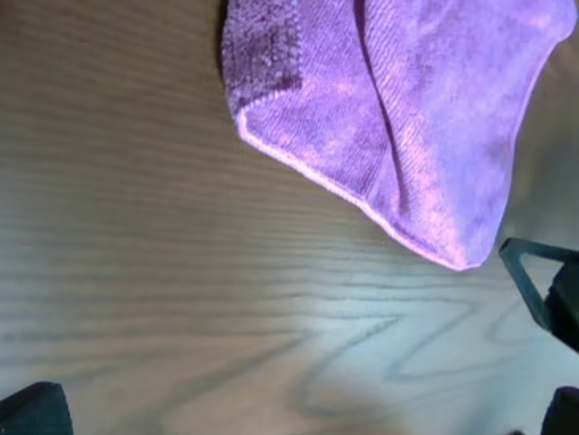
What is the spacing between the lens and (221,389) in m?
0.260

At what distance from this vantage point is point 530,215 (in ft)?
1.364

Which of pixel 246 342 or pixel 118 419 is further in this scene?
pixel 246 342

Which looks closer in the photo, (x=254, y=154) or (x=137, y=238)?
(x=137, y=238)

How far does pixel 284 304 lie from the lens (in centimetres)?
26.6

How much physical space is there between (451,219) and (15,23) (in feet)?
0.703

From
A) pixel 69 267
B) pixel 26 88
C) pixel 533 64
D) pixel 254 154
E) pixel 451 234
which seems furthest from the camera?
pixel 533 64

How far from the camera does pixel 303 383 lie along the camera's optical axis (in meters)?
0.305

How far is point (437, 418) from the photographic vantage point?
459mm

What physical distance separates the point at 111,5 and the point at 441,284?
28.5 centimetres

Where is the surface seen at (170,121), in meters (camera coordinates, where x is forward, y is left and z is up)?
(0.188, 0.043, 0.035)

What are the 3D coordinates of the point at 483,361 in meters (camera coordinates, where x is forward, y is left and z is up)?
(0.476, -0.182, -0.135)

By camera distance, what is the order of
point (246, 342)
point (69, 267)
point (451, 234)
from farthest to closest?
point (451, 234) > point (246, 342) > point (69, 267)

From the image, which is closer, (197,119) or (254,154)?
(197,119)

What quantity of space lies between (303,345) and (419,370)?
0.491 feet

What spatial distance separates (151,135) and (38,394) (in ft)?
0.375

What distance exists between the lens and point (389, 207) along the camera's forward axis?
27.2 centimetres

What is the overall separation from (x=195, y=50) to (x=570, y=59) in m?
0.293

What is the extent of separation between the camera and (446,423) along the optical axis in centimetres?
47.9

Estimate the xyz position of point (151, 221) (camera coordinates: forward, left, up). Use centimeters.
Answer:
(19.8, 5.3, -0.2)

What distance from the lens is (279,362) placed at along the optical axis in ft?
0.927

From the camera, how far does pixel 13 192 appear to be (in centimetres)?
16.3

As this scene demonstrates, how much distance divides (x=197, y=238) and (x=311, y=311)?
0.095m
